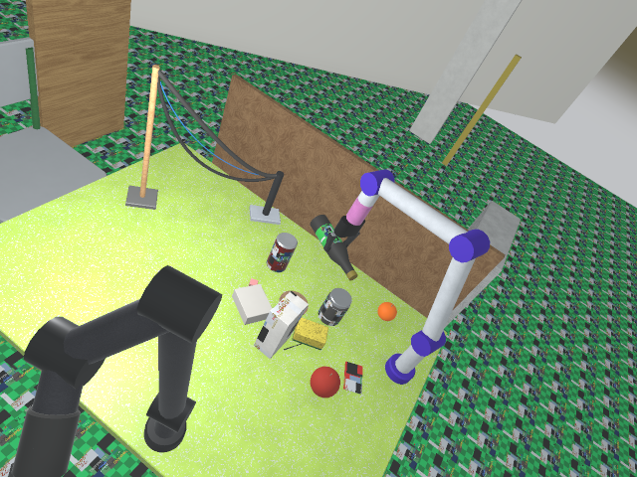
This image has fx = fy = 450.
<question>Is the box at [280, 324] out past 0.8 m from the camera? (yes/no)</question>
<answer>yes</answer>
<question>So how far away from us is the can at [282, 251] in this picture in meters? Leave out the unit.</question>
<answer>1.32</answer>
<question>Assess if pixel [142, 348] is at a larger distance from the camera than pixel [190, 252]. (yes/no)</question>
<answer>no</answer>
